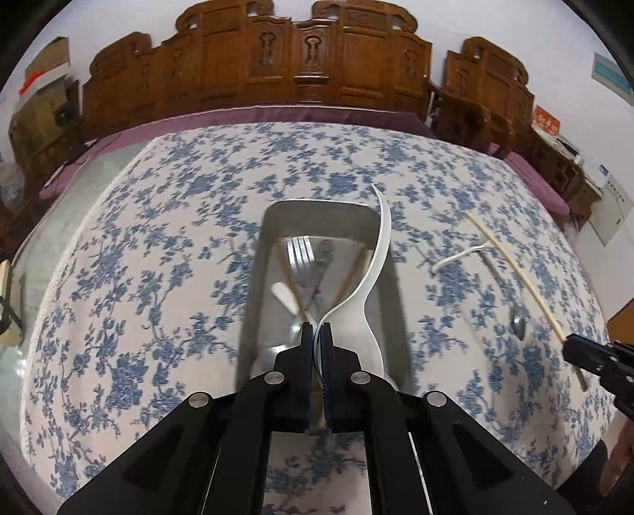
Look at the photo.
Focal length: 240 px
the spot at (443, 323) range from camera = 23 cm
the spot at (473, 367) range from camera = 20 cm
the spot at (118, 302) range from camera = 22 cm
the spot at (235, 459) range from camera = 4 cm
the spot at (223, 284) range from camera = 24 cm
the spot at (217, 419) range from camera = 7 cm
